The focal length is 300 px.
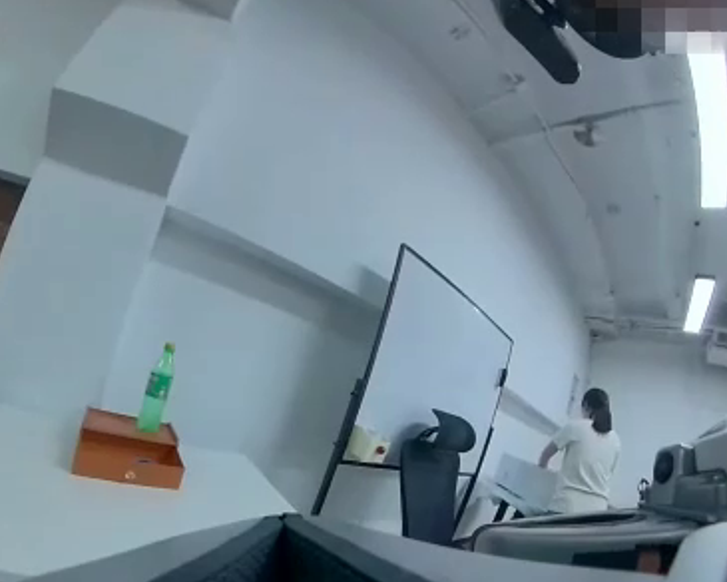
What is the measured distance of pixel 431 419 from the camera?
4.509 feet

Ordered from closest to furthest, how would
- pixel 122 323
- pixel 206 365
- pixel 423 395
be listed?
pixel 122 323 → pixel 206 365 → pixel 423 395

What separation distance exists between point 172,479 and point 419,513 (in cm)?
100.9

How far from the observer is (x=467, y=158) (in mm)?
2096

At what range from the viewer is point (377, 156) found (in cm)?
148.1

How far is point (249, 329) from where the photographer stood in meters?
1.109

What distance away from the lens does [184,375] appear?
914 millimetres

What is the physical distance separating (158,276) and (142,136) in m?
0.464

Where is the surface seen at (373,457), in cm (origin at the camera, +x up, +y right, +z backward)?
(-57.8, 6.0, -97.3)

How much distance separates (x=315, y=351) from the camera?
4.288ft

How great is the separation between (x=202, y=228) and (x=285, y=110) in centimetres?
60.1

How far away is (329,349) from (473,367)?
822 millimetres

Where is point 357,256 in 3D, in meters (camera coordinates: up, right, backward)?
(0.147, -0.024, -1.314)

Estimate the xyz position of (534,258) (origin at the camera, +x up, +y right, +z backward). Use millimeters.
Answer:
(349, 1581, -2838)

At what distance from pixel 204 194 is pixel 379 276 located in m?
0.794

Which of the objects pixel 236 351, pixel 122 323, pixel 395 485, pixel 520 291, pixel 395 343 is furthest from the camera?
pixel 520 291

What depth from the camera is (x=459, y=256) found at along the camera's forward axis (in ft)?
6.164

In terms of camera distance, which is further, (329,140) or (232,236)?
(329,140)

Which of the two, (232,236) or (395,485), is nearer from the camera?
(232,236)

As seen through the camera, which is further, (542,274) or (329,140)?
(542,274)

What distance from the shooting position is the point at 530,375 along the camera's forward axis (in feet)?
8.895

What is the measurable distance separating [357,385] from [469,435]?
0.628 metres

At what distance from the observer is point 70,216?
598mm
